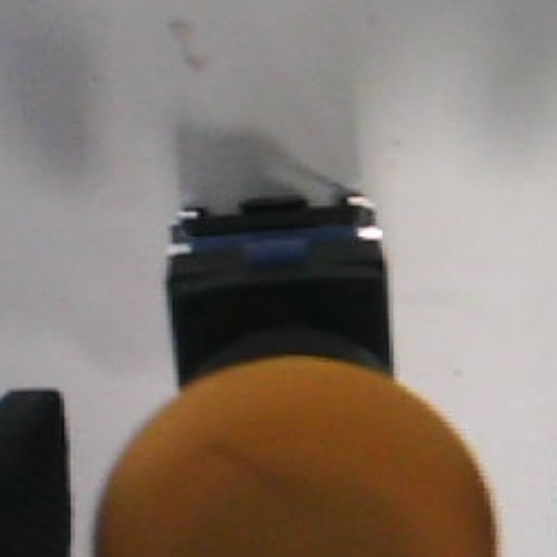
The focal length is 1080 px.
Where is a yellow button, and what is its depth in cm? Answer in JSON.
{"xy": [295, 529], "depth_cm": 10.0}
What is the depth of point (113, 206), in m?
0.172
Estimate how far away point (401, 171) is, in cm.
17.5
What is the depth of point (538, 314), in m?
0.181
